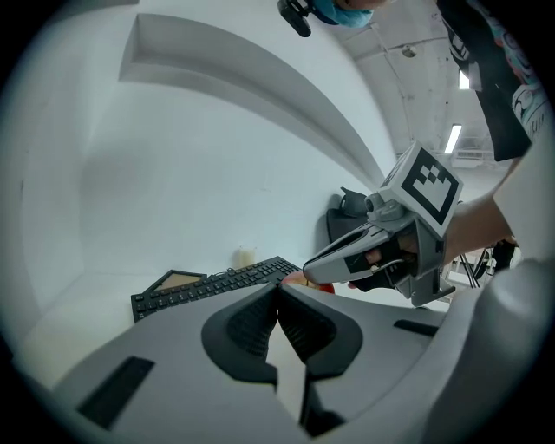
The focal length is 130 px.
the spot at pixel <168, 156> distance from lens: 282mm.
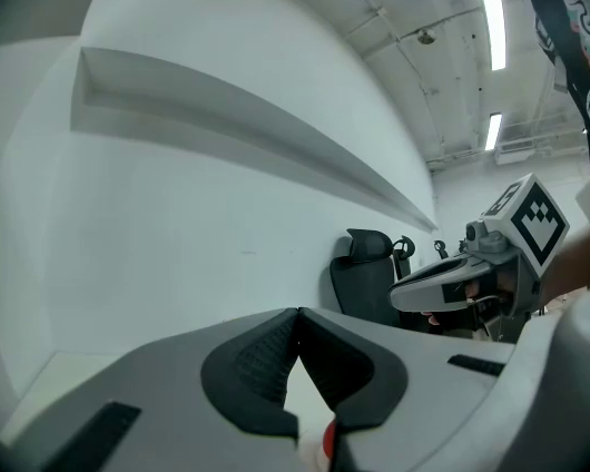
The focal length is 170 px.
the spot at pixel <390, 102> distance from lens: 1616mm.
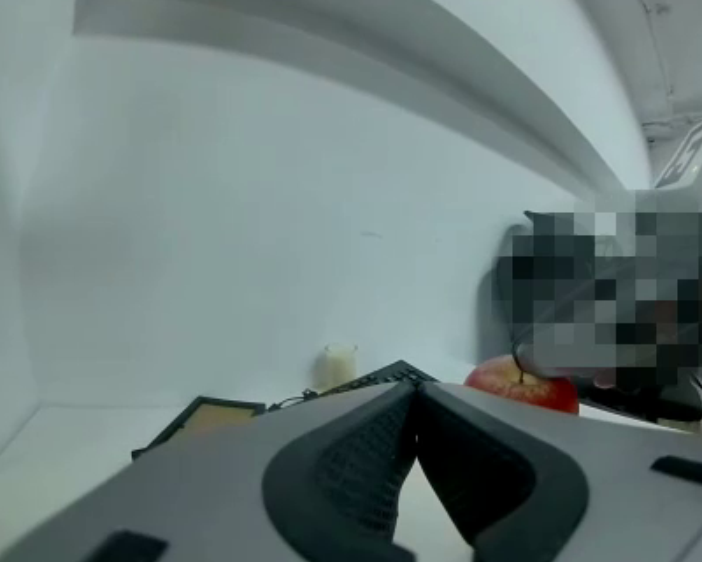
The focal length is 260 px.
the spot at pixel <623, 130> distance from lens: 1063mm.
